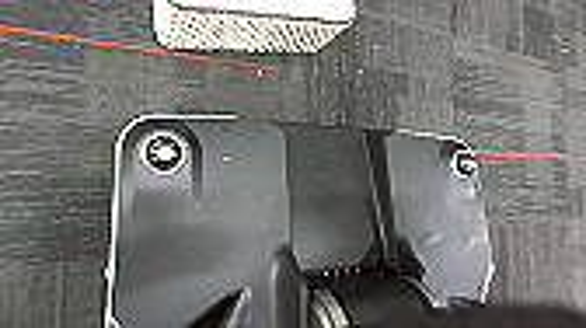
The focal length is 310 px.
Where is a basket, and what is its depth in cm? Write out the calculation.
Position in the image: (252, 26)
Edge pixels: (155, 26), (350, 26)
Span in the image = 350 - 155 = 195 px
Physical span ≈ 39.6 cm
Depth = focal length * physical span / span in the image = 310 * 39.6 / 195 = 63.0 cm
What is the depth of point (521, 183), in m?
1.128
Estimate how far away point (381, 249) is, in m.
0.557
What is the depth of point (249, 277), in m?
0.431
